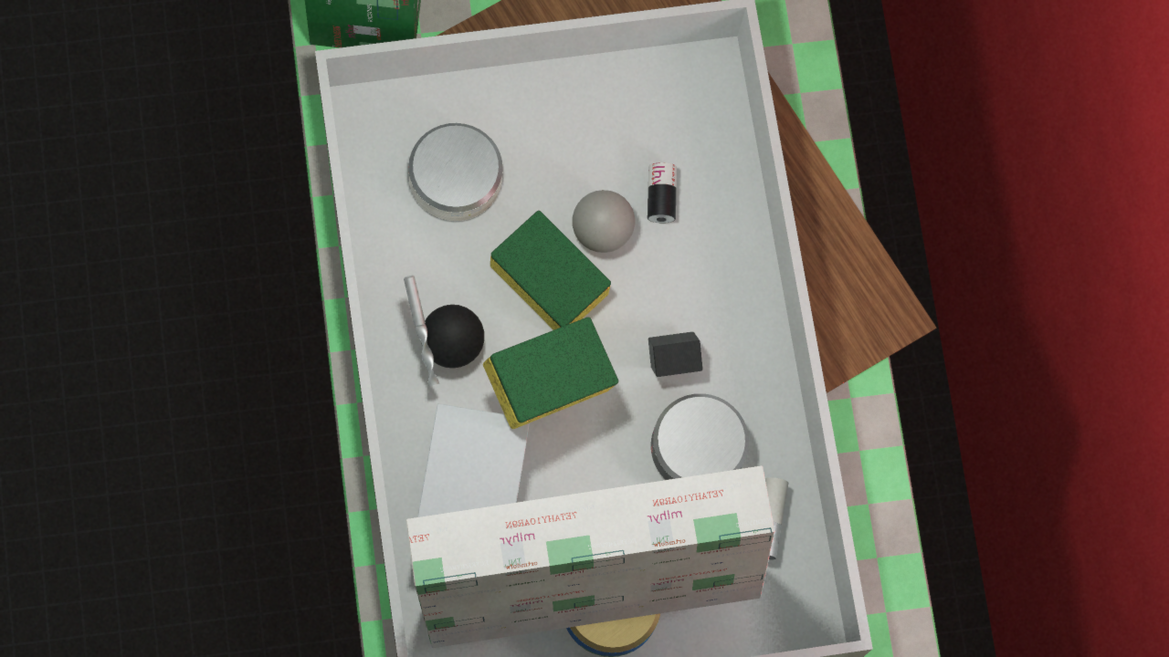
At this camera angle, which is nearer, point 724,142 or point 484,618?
point 484,618

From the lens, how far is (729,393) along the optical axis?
2.348 metres

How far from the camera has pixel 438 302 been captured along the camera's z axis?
235.4cm

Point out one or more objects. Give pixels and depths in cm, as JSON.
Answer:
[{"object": "box", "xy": [592, 557], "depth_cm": 205.1}]

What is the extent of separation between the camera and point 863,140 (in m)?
3.353

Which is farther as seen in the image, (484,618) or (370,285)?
(370,285)

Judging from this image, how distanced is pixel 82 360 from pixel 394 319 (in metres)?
0.980

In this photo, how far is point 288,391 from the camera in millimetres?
3223

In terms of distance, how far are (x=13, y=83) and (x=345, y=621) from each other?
2.654 ft

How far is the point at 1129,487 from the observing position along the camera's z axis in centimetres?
255.1

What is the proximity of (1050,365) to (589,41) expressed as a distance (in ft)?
2.297

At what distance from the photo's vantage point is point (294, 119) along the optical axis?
3.316 m

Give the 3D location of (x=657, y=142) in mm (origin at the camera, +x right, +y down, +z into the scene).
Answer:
(67, -171, 2406)

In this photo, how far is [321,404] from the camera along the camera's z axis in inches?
126.83

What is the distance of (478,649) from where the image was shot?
7.464 feet

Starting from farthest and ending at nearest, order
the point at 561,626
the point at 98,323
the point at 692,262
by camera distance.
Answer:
the point at 98,323
the point at 692,262
the point at 561,626

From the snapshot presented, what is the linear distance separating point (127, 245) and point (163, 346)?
0.138 m

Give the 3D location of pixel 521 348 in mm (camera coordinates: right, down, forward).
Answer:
(-55, 17, 2247)
